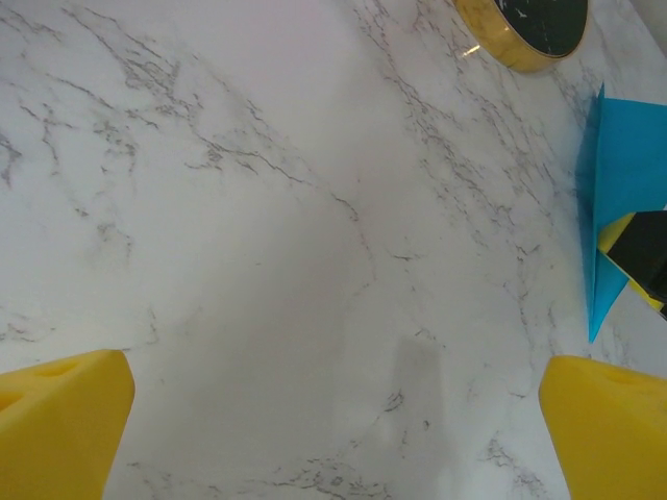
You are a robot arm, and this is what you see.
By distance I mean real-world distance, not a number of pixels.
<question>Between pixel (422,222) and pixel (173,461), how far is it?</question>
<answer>157 mm</answer>
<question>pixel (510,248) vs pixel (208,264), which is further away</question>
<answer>Pixel (510,248)</answer>
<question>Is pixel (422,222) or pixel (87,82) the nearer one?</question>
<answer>Pixel (87,82)</answer>
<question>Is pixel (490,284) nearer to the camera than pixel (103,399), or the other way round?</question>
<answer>Pixel (103,399)</answer>
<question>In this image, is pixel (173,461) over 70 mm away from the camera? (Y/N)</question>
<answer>Y</answer>
